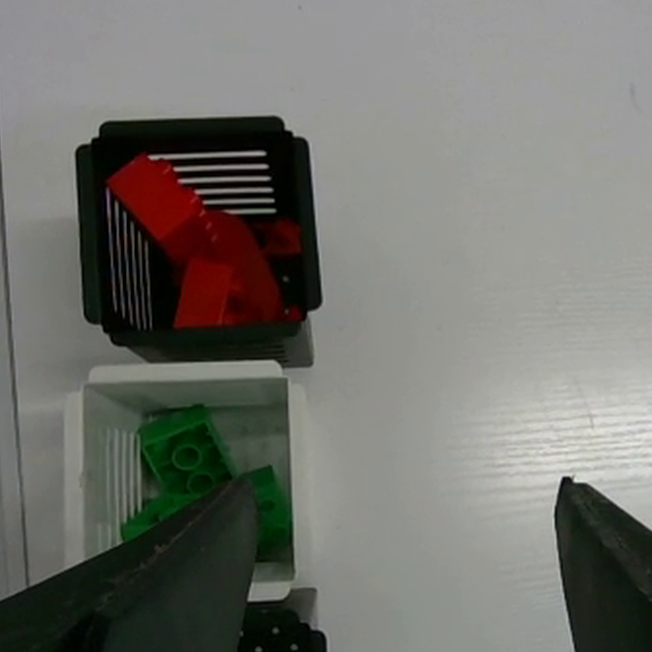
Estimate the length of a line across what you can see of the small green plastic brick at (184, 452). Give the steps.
True size ≈ 3.3 cm
Edge pixels: (150, 470), (216, 437)
Apparent size = √((216 - 150)² + (470 - 437)²) = 74 px
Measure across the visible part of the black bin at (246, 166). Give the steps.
True size ≈ 8.4 cm
Edge pixels: (81, 247), (316, 239)
Apparent size = √((316 - 81)² + (247 - 239)²) = 235 px
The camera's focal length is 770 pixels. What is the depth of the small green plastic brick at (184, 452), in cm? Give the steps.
Distance from the camera = focal length × true size / apparent size = 770 × 3.3 / 74 = 34.3 cm
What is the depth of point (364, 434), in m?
0.39
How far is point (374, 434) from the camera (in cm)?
38.7
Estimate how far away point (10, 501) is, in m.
0.37
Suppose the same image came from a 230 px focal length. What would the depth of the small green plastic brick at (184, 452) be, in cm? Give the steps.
Distance from the camera = focal length × true size / apparent size = 230 × 3.3 / 74 = 10.3 cm
